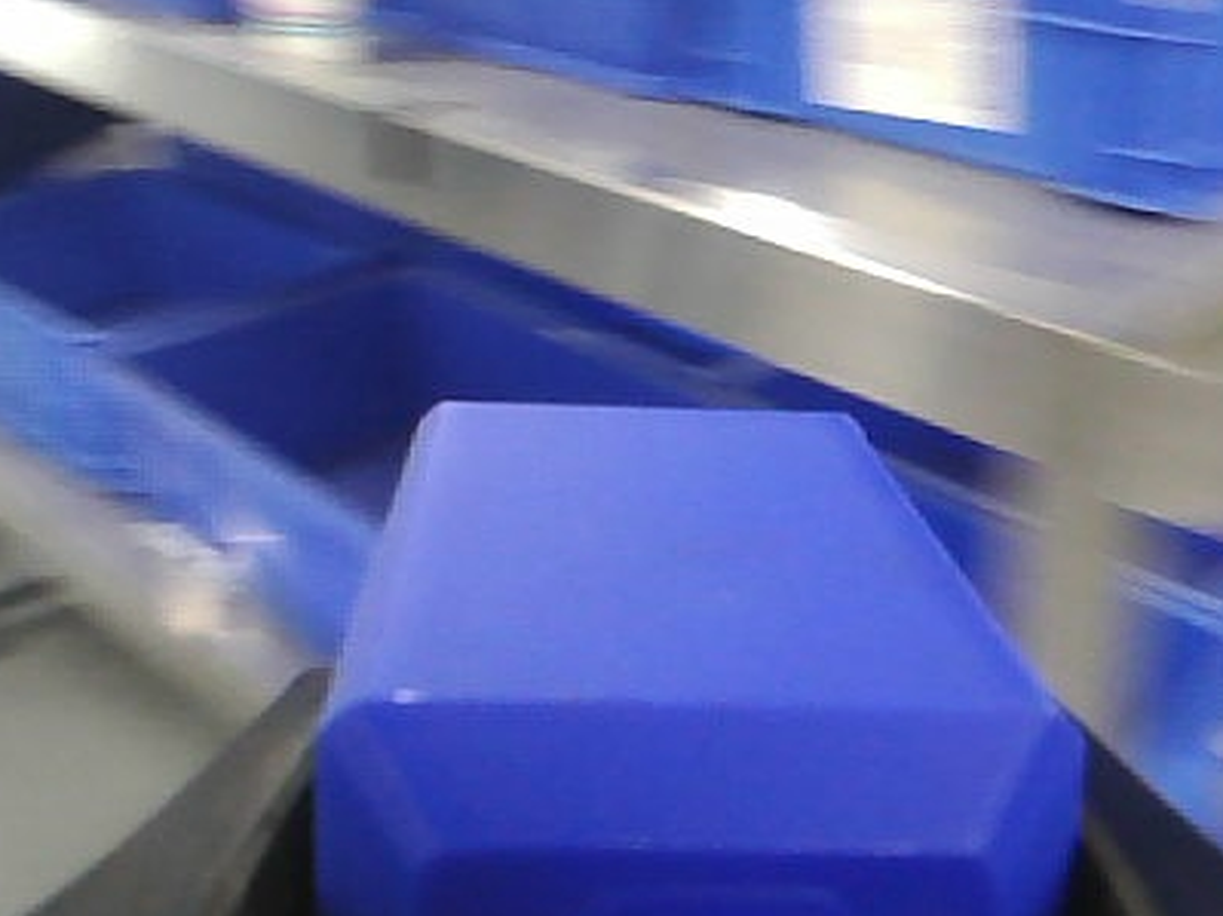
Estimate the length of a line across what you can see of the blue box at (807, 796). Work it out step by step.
True span: about 4.6 cm
Opposite edges: (317, 796), (1080, 796)
Span in pixels = 1080 - 317 = 763 px
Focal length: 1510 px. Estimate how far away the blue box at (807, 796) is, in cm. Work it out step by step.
Depth = focal length * true span / span in pixels = 1510 * 4.6 / 763 = 9.1 cm
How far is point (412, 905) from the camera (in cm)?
8.4
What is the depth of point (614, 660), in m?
0.09
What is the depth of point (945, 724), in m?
0.09
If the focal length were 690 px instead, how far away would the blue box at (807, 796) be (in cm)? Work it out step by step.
Depth = focal length * true span / span in pixels = 690 * 4.6 / 763 = 4.2 cm
